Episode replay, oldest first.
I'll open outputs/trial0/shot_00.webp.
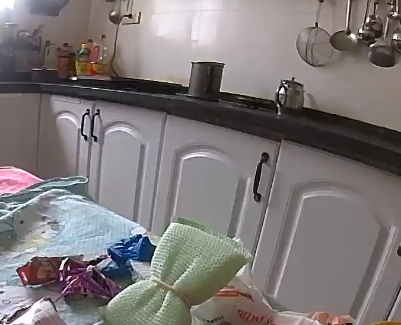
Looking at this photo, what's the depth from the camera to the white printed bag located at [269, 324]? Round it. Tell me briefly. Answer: 0.3 metres or so.
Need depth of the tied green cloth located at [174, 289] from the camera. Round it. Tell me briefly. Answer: 0.3 metres, roughly.
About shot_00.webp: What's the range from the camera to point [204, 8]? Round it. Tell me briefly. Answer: The camera is 1.7 metres from point [204, 8].
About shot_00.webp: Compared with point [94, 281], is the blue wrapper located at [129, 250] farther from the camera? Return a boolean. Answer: True
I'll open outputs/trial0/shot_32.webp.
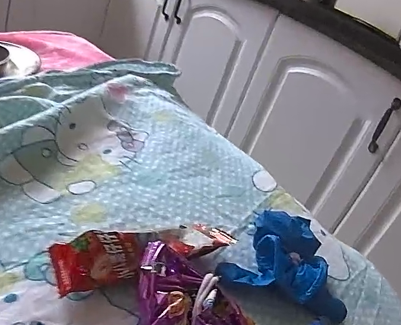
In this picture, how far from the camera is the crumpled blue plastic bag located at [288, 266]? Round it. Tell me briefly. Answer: Somewhere near 0.2 metres.
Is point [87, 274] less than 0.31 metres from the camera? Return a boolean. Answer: True
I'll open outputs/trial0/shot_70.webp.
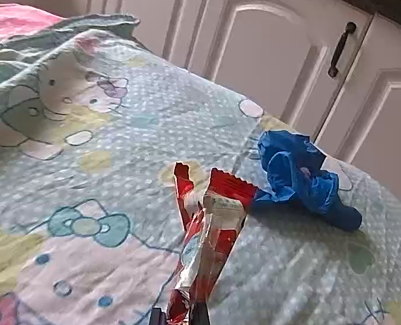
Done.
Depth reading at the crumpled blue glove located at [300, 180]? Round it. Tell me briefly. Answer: 0.2 metres, roughly.
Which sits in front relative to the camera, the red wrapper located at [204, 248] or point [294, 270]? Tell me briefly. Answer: The red wrapper located at [204, 248] is the nearer one.
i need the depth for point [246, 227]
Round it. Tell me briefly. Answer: Its depth is about 0.2 metres.
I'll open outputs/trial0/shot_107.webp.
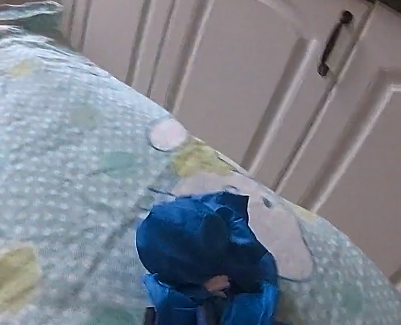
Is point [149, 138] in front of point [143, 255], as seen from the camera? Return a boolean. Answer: False
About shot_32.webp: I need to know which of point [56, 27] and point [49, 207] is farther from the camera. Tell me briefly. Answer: Point [56, 27] is more distant.
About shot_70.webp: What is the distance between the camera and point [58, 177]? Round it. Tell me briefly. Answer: Looks like 0.2 metres.
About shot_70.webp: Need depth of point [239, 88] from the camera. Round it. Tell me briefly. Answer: Looks like 0.9 metres.
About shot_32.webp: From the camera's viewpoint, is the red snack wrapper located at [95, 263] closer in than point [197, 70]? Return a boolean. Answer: True
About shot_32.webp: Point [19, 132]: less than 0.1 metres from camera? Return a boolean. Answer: False
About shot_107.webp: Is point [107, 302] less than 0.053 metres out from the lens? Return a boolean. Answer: False
